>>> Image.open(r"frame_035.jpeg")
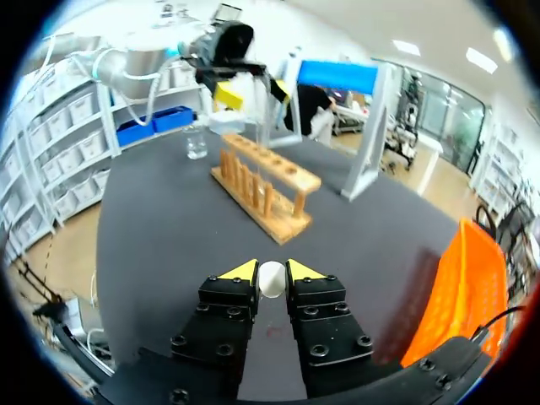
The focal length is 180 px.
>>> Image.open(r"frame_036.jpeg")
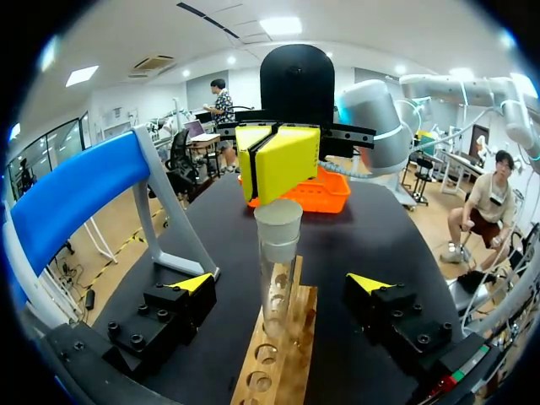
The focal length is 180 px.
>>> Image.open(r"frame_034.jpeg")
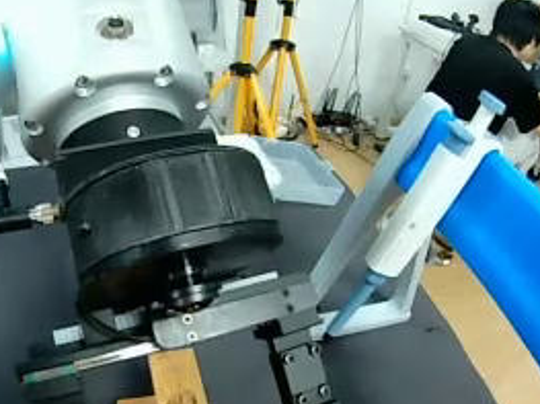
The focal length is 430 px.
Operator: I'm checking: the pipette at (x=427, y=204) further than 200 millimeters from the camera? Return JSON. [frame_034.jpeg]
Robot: {"value": true}
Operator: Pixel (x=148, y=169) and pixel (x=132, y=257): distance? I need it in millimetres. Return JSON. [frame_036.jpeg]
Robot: {"value_mm": 1723}
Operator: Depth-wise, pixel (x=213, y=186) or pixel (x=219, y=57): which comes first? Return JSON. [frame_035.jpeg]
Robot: {"value": "pixel (x=219, y=57)"}
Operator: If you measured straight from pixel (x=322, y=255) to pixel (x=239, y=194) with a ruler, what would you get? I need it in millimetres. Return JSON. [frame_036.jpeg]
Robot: {"value_mm": 342}
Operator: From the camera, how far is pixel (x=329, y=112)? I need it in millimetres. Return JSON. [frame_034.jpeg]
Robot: {"value_mm": 2731}
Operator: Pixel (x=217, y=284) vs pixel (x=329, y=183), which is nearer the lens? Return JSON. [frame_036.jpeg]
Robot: {"value": "pixel (x=217, y=284)"}
